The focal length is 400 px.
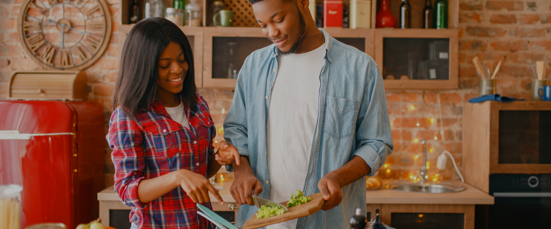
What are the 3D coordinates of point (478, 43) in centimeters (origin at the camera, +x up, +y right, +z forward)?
(50, 142, 284)

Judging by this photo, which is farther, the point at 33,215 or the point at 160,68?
the point at 33,215

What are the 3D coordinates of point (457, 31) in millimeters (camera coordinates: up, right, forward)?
(522, 1150, 2551)

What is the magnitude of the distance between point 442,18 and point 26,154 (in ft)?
8.65

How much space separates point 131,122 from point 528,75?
2.78 metres

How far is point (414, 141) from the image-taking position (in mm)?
2895

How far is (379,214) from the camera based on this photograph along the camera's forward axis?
235 centimetres

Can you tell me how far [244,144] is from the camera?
4.64 feet

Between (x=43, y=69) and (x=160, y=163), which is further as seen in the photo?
(x=43, y=69)

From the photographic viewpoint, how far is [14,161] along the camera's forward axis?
2237 mm

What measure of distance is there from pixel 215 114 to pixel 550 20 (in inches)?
96.3

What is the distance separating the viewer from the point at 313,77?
1.37 meters

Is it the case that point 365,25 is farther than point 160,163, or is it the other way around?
point 365,25

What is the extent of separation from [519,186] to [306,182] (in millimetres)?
1779

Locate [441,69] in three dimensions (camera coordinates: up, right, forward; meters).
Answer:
(0.29, 1.06, 2.59)

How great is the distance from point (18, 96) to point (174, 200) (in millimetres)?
1945

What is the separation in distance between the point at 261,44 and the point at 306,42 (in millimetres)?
1219

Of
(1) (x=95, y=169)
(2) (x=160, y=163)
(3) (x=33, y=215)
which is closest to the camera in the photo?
(2) (x=160, y=163)

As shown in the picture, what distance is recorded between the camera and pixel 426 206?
2.34 meters

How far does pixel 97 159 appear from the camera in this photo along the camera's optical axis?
2695mm

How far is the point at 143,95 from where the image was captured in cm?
119

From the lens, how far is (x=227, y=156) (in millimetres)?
1240

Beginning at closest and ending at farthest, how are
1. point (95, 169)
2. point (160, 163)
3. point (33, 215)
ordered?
point (160, 163) → point (33, 215) → point (95, 169)
